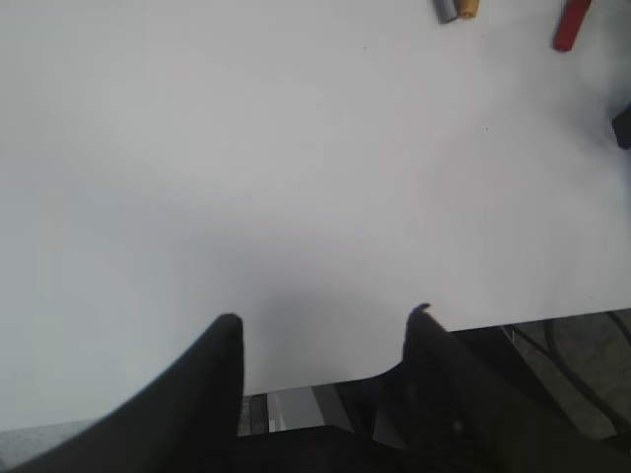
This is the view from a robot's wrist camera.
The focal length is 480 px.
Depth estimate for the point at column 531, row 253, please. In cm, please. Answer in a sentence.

The camera sees the point at column 531, row 253 at a depth of 34.9 cm.

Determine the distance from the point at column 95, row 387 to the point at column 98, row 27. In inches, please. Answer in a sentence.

The point at column 98, row 27 lies at a distance from the point at column 95, row 387 of about 8.6 in.

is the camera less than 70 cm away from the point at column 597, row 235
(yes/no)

Yes

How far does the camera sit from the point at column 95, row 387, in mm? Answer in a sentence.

The depth of the point at column 95, row 387 is 306 mm.

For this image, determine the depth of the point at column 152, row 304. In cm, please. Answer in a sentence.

The camera is separated from the point at column 152, row 304 by 30.7 cm.

